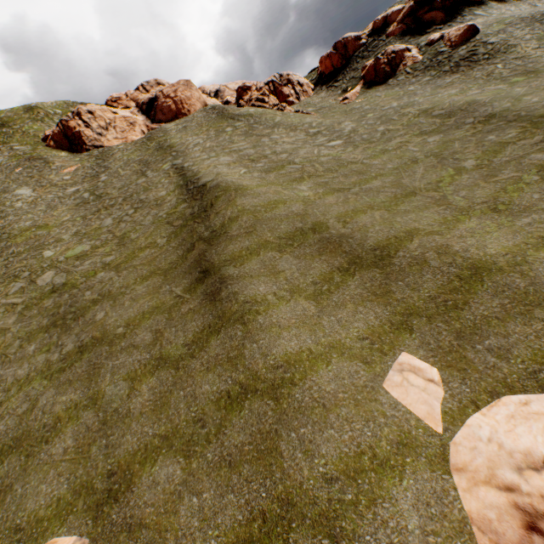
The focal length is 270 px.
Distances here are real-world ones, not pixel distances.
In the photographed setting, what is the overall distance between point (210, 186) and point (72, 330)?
12360mm

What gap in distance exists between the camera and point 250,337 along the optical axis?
10.0m

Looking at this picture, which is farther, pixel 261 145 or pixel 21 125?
pixel 21 125

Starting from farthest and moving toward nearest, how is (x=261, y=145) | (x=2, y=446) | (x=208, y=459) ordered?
(x=261, y=145) > (x=2, y=446) > (x=208, y=459)

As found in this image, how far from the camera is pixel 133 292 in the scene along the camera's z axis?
14883mm

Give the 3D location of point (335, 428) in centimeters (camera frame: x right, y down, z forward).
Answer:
(167, 414, 718)

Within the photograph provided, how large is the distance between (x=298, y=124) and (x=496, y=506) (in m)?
32.2

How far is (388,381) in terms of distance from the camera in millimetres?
8031

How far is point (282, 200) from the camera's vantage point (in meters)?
16.5

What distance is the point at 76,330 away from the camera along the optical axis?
14125 mm

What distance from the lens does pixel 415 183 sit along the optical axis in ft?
51.3

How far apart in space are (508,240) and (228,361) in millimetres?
11520

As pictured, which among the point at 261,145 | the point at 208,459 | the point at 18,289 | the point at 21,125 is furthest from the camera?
the point at 21,125

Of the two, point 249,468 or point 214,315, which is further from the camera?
point 214,315

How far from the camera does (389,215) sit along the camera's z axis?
13672 mm

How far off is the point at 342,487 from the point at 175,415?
18.2 ft

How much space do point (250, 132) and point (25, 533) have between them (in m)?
32.2

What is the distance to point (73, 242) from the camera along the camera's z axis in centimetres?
2122

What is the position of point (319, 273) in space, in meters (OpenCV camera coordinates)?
(2.09, 0.06, 12.05)

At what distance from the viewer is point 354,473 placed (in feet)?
21.1

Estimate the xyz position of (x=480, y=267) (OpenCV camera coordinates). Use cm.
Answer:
(747, -17, 973)

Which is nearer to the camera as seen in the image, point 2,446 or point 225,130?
point 2,446

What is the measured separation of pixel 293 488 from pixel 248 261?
896cm
